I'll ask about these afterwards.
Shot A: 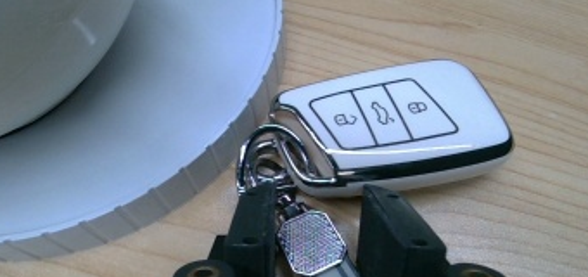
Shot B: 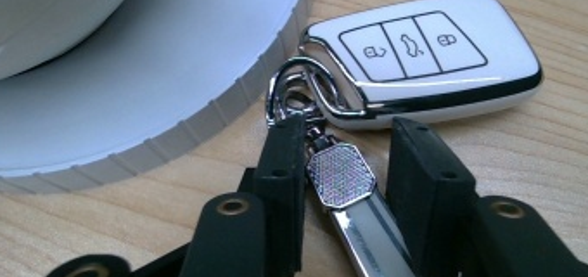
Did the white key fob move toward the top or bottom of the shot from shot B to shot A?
bottom
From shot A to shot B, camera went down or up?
down
